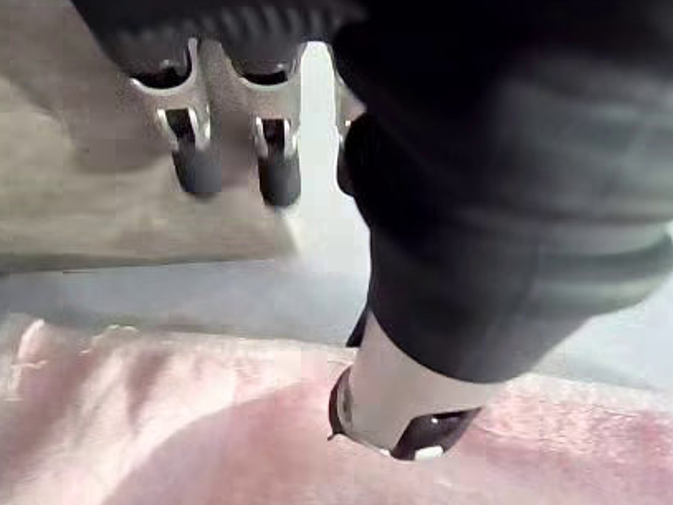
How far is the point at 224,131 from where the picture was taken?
0.154 meters

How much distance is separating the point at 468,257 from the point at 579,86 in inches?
0.96

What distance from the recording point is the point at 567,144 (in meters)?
0.052

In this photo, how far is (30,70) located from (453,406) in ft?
0.376

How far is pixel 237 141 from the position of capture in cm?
15.8

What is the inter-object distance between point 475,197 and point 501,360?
0.034 metres

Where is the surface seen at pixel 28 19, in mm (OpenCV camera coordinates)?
(-60, -45, 99)

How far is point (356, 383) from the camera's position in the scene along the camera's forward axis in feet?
0.361

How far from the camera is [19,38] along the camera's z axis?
104 mm

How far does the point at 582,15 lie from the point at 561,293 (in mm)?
36

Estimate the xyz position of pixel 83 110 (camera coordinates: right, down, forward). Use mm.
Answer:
(-63, -35, 126)

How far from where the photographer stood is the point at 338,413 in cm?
12.5

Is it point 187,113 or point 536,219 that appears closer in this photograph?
point 536,219

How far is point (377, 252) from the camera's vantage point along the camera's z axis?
76 millimetres

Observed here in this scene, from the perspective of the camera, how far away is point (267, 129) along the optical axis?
14.5 cm

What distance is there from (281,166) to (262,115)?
0.081 feet

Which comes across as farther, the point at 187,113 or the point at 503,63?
the point at 187,113

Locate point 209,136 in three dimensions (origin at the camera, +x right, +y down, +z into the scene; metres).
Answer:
(-0.037, -0.033, 0.146)

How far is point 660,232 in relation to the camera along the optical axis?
6.6cm

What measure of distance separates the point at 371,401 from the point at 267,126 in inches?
3.24
